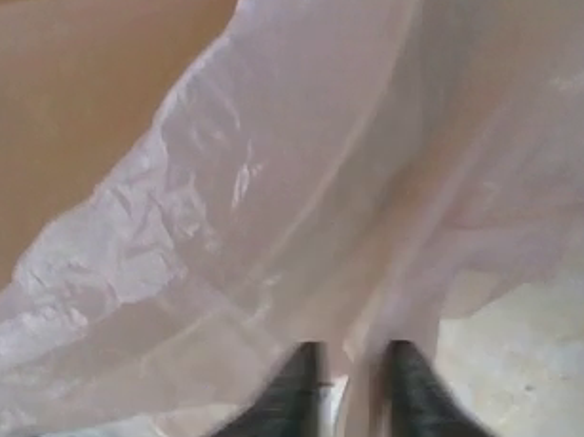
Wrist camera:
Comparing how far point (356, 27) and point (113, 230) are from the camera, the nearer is point (356, 27).
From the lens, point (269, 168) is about 145 millimetres away.
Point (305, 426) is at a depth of 109 millimetres.
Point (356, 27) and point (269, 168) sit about 28 millimetres from each other.
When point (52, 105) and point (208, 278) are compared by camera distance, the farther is point (52, 105).
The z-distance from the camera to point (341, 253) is 155 millimetres.
